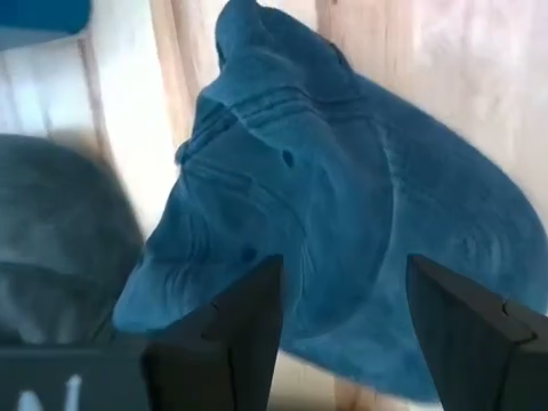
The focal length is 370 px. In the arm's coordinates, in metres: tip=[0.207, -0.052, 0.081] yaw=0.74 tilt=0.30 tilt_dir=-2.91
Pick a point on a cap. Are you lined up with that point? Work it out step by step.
Cap: pixel (345, 194)
Where the gripper would land: (369, 230)
Gap right in the picture ≈ -0.010 m
Gap up in the picture ≈ 0.016 m
Picture right, in the arm's axes = (cos(yaw), sin(yaw)) = (cos(0.74), sin(0.74)) = (0.738, 0.674)
Picture up, in the arm's axes = (-sin(yaw), cos(yaw)) = (-0.674, 0.738)
Move = gap right × picture right + gap up × picture up = -0.010 × (0.738, 0.674) + 0.016 × (-0.674, 0.738) = (-0.018, 0.005) m
New position = tip + move = (0.207, -0.052) + (-0.018, 0.005) = (0.189, -0.047) m
Distance to move = √((-0.018)² + 0.005²) = 0.019 m
Lined up (within 0.02 m)? 0.019 < 0.02, so yes
